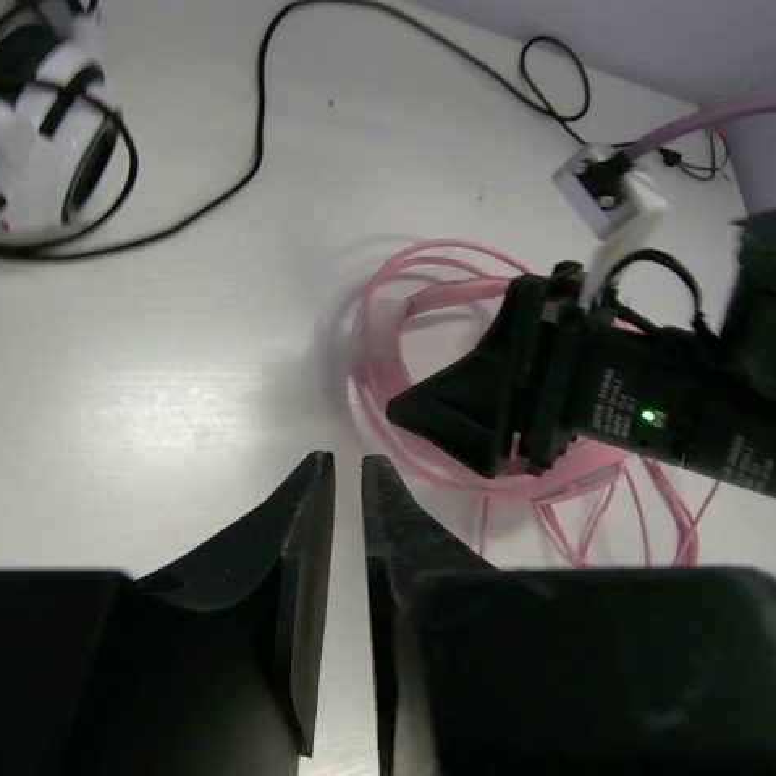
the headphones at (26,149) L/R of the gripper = Left
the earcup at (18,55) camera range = 272 mm
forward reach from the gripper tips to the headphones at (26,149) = 175 mm
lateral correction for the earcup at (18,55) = Left: 146 mm
